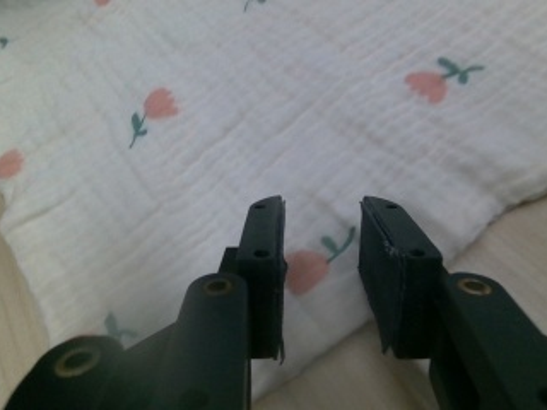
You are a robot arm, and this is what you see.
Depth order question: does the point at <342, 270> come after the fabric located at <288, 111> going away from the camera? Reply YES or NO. NO
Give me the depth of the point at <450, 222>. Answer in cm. Its depth is about 11.1 cm.
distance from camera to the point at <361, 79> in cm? It's about 14.3 cm away.
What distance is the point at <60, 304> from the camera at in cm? Close to 12.7 cm.
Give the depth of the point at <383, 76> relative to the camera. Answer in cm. I'd say 14.2 cm.
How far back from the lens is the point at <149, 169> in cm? Somewhere near 14.6 cm.
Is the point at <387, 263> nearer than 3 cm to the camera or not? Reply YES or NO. NO
